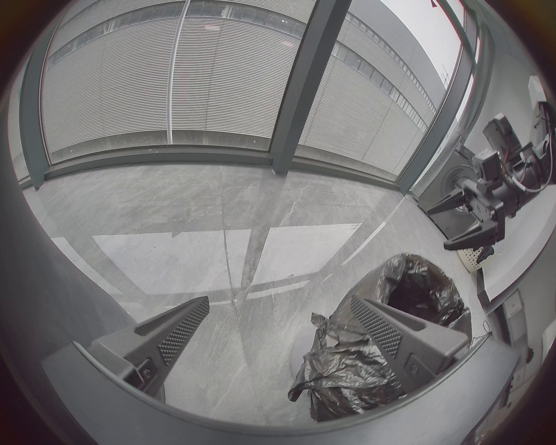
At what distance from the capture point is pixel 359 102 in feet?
2.194

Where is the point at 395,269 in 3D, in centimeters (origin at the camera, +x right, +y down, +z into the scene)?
(12.8, 5.1, 13.3)

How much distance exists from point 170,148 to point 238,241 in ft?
2.024

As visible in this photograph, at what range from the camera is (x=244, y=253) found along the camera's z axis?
382 mm

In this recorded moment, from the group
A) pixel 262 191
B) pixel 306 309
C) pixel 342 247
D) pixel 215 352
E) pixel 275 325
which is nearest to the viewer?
pixel 215 352

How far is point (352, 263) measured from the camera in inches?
18.00

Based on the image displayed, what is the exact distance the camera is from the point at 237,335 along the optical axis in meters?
0.244

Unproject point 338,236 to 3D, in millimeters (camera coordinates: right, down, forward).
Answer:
(223, 52, 532)

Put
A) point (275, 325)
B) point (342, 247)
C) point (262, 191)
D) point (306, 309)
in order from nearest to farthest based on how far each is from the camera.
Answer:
point (275, 325)
point (306, 309)
point (342, 247)
point (262, 191)

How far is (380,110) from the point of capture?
2.369ft

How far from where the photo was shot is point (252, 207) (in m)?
0.514

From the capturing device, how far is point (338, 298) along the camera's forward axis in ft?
1.170

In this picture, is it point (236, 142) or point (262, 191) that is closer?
point (262, 191)

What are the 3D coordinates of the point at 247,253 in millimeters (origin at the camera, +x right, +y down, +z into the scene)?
(-82, 79, 385)

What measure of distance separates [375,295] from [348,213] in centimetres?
63.1

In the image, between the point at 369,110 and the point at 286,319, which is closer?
the point at 286,319

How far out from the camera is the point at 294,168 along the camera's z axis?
2.749 ft

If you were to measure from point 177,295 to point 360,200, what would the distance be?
0.948 meters

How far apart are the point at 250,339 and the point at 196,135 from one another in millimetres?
834

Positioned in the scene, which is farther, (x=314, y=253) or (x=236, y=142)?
(x=236, y=142)

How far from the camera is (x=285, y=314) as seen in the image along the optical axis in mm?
300

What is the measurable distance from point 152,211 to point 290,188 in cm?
55.1

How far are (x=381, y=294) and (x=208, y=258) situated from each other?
0.352 m
